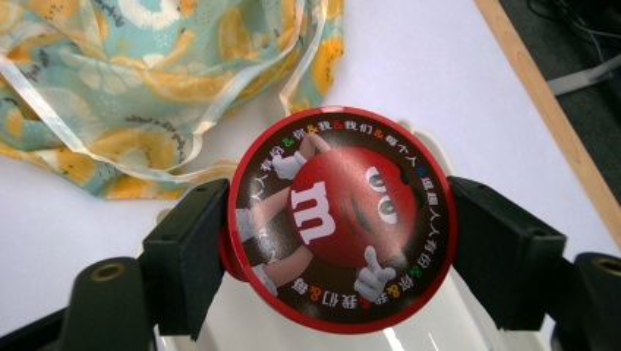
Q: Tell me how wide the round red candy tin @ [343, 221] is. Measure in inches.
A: About 2.5 inches.
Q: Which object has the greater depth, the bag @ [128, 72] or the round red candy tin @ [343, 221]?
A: The bag.
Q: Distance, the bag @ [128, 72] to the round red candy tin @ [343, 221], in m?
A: About 0.135 meters.
